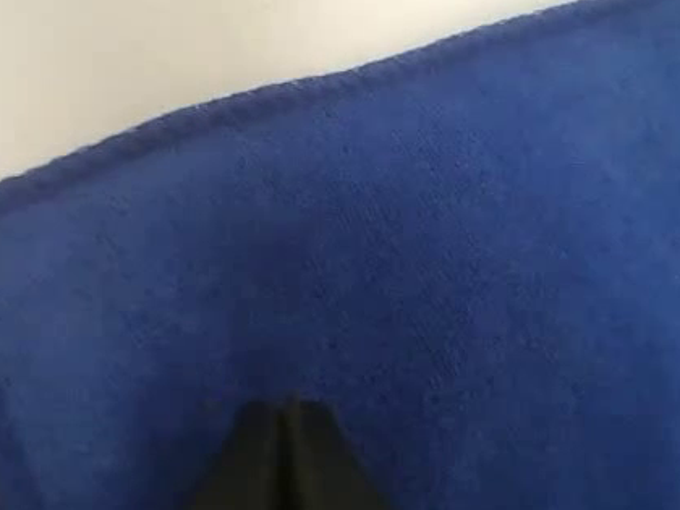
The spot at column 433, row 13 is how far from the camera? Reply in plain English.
The spot at column 433, row 13 has a depth from the camera of 176 mm.

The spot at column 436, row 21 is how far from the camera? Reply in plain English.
The spot at column 436, row 21 has a depth from the camera of 176 mm.

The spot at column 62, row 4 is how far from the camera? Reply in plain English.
The spot at column 62, row 4 has a depth from the camera of 149 mm.

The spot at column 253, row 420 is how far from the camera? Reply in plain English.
The spot at column 253, row 420 has a depth from the camera of 108 mm.

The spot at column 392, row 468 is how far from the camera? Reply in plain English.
The spot at column 392, row 468 has a depth from the camera of 131 mm.

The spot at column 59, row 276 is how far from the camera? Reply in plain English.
The spot at column 59, row 276 has a depth from the camera of 120 mm.

